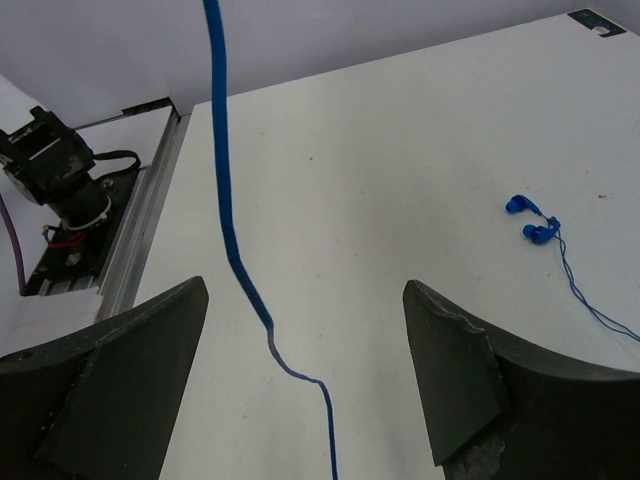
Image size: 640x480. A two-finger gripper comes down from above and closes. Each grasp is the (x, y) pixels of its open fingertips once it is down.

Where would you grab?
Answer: [[511, 195], [524, 218]]

